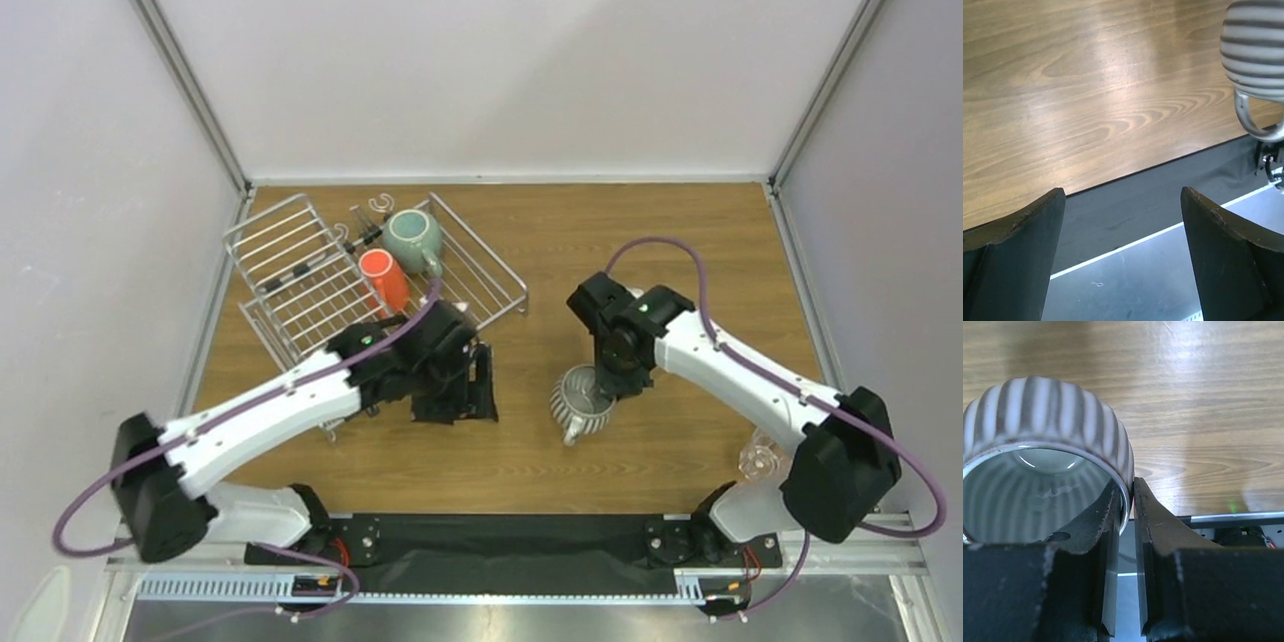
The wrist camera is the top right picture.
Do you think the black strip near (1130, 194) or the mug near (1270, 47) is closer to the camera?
The mug is the nearer one.
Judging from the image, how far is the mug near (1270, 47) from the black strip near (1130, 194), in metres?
~0.230 metres
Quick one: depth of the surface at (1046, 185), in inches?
It's roughly 11.6 inches from the lens.
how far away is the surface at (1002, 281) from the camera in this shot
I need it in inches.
It's 3.0 inches away.
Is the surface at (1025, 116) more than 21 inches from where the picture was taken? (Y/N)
N
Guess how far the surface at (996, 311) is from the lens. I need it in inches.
3.0 inches from the camera.
